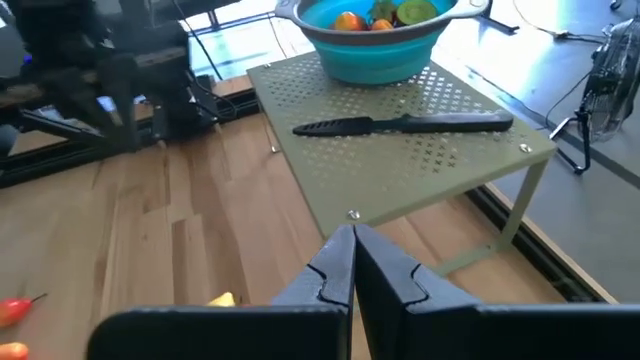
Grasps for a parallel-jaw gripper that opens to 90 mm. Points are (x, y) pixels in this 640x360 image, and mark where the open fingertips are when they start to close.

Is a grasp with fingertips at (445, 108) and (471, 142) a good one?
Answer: Yes

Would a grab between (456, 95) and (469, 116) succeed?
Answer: No

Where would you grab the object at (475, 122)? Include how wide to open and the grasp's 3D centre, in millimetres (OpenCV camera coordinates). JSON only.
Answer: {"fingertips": [[439, 112], [453, 137]], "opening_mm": 42, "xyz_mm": [121, -55, 326]}

